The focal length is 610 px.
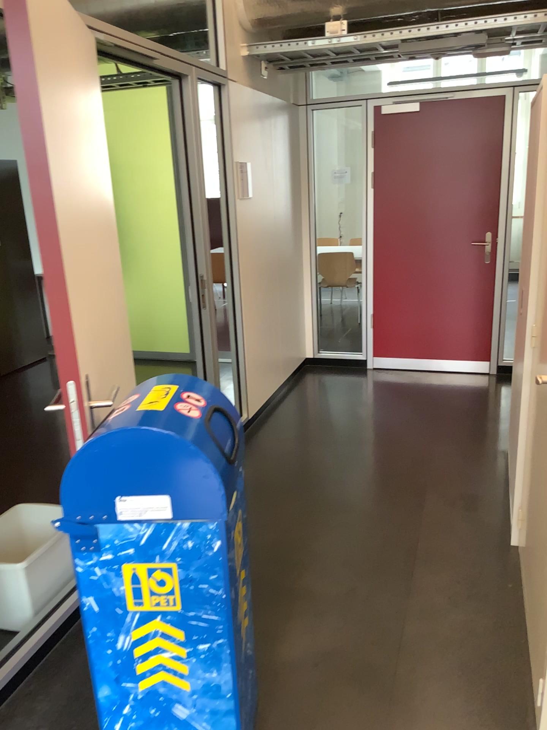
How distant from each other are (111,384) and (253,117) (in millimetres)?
2773

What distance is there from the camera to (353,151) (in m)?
4.85

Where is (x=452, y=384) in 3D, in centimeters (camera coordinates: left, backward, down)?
(-140, -471, 22)

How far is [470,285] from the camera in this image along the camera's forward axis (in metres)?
4.81

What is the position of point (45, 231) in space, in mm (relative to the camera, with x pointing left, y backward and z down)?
(522, -1395, -290)

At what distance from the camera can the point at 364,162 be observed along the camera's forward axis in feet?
15.7

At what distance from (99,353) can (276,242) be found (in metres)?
2.83

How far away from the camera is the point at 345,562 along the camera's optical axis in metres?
2.58

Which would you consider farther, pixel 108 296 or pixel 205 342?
pixel 205 342

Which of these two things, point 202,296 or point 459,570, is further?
point 202,296

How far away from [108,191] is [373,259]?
3225 millimetres

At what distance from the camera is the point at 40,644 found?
6.98 feet

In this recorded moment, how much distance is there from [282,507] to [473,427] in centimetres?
153

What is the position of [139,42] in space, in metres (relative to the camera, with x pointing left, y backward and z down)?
(0.52, -2.40, -1.24)

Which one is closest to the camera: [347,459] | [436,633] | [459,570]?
[436,633]

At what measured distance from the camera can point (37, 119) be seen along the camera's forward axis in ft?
4.48

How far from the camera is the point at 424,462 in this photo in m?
3.45

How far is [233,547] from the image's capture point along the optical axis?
4.89 ft

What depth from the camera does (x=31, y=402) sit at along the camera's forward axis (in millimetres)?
2332

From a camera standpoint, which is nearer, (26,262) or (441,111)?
(26,262)

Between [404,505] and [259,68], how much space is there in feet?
9.69

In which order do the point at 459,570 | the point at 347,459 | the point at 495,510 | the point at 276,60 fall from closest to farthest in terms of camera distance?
the point at 459,570
the point at 495,510
the point at 347,459
the point at 276,60

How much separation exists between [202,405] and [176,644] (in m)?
0.58
